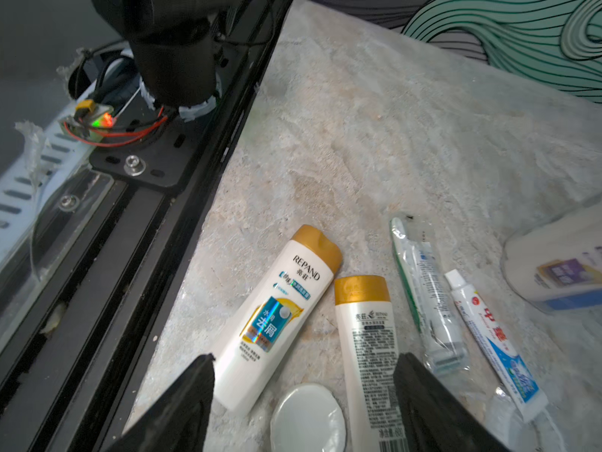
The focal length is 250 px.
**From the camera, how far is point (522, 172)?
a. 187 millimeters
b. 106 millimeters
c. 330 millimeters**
c

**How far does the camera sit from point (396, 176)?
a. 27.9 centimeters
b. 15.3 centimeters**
a

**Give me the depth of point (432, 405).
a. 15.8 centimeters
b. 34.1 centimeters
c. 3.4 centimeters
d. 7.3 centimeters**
d

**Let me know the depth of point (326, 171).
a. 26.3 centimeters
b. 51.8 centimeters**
a

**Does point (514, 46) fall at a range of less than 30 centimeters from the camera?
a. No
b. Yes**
a

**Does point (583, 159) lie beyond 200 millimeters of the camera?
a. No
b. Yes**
b

